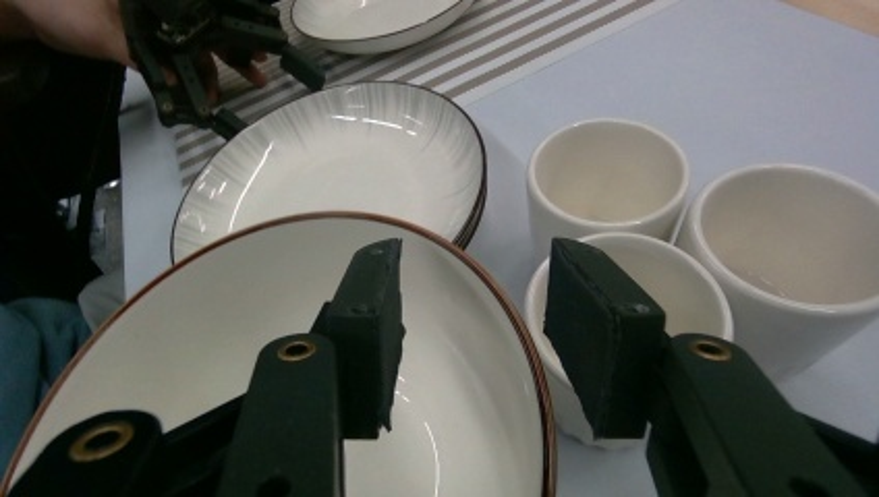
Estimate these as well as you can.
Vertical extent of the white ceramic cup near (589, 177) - 3 inches
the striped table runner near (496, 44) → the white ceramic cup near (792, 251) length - 11 inches
